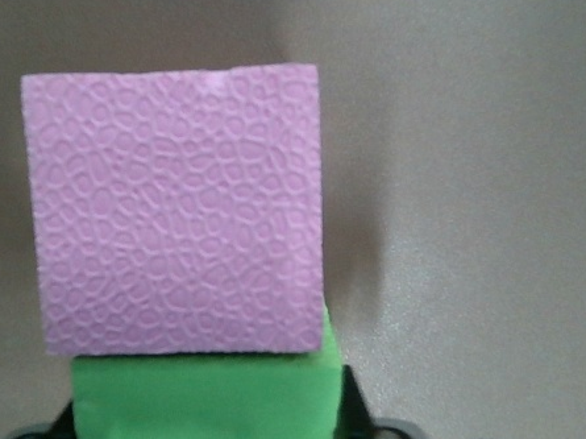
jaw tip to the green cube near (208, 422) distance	0.056 meters.
